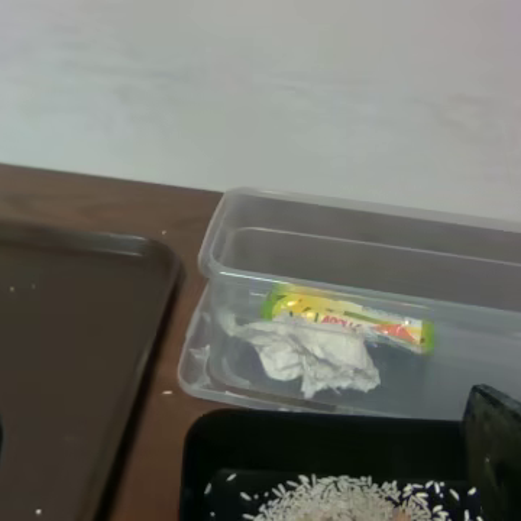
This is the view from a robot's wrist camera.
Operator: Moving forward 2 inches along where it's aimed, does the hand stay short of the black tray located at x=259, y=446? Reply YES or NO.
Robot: YES
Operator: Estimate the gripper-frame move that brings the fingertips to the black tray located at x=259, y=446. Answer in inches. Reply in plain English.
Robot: Go 0.9 inches right, 5.8 inches down and 5.4 inches forward.
